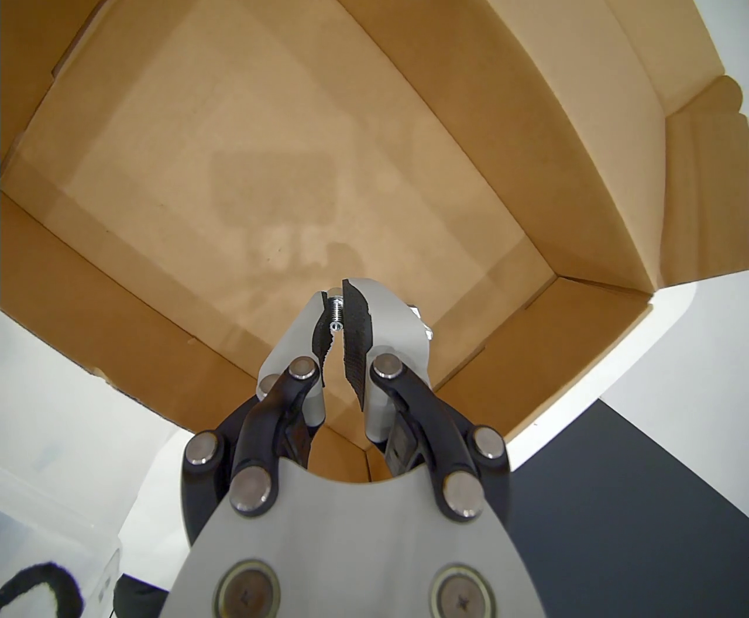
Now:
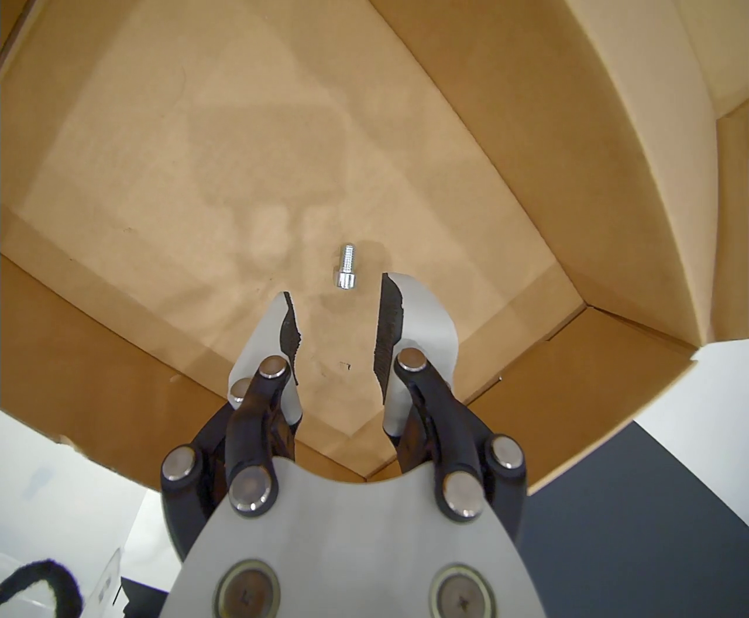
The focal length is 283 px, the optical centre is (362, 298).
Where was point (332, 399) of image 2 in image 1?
[333, 366]
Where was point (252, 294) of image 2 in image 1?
[263, 264]
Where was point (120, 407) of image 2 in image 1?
[145, 355]
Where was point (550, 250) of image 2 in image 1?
[521, 226]
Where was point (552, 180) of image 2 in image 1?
[511, 157]
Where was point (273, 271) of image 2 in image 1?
[282, 243]
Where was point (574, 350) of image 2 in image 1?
[548, 313]
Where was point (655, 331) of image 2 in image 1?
[615, 288]
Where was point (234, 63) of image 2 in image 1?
[254, 71]
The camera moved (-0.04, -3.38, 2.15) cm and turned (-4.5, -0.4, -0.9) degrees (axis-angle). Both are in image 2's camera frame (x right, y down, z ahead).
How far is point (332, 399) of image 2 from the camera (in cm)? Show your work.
In image 1: (333, 366)
Lens distortion: small
Corrected for the turn = (333, 366) rotated by (4.5, 0.4, 0.9) degrees = (335, 342)
Shift in y = 342 - 399 = -57 px
Pixels from centre = 342 - 298 = 44 px
Depth = (focal length * move down - pixels from centre * move ahead) / shift = (283 * (-3.38) - 44 * 2.15) / (-57) = (-956.54 - 94.6) / (-57) = -1051.14 / (-57) = 18.4 cm
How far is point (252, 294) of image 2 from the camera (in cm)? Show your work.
In image 1: (263, 264)
Lens distortion: small
Corrected for the turn = (263, 264) rotated by (4.5, 0.4, 0.9) degrees = (265, 240)
Shift in y = 240 - 294 = -54 px
Pixels from centre = 240 - 298 = -58 px
Depth = (focal length * move down - pixels from centre * move ahead) / shift = (283 * (-3.38) - (-58) * 2.15) / (-54) = (-956.54 - (-124.7)) / (-54) = -831.84 / (-54) = 15.4 cm
